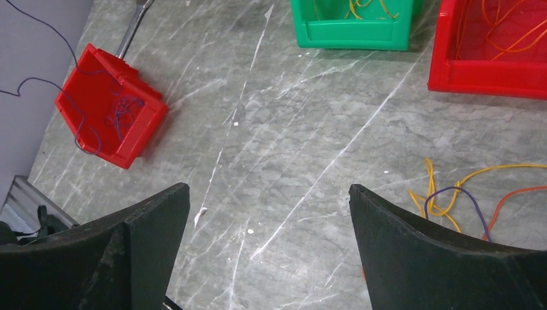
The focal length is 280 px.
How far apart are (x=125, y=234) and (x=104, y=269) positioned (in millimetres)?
12

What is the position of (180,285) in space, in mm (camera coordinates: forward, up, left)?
(374, -176, 131)

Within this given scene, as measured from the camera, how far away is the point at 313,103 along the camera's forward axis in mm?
335

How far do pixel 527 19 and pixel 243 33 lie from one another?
32.3 centimetres

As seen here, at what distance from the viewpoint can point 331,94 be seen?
32.6cm

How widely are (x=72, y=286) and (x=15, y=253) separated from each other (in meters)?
0.018

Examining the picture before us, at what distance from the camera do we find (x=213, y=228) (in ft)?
1.205

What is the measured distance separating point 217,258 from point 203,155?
0.459 feet

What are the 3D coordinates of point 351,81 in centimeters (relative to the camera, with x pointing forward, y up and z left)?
(31.8, 8.2, -8.3)

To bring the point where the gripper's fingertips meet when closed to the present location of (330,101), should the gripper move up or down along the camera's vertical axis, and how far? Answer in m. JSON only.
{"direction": "up", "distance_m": 0.080}

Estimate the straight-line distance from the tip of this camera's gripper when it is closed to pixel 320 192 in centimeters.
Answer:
17.1

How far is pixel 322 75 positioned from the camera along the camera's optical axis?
336 mm

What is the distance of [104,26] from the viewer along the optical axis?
593 mm

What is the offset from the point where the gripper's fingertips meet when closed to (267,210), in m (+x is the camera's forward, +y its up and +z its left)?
(0.187, -0.049, 0.008)

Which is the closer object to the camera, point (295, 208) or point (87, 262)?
point (87, 262)

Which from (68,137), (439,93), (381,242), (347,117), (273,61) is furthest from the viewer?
(68,137)

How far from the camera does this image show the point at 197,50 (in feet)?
1.464

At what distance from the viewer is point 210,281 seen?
0.354m

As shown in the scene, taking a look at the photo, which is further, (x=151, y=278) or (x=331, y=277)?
(x=331, y=277)

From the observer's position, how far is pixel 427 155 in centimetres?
26.9

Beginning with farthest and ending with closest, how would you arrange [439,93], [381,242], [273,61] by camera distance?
1. [273,61]
2. [439,93]
3. [381,242]

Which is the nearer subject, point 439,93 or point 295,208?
point 439,93

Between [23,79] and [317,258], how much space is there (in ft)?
2.381

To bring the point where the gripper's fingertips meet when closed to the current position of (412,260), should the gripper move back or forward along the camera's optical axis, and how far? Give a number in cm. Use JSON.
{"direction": "back", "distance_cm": 7.1}

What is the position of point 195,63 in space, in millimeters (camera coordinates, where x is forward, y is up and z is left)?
(441, 142, 131)

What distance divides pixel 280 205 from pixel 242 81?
0.592 feet

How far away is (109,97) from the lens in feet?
1.693
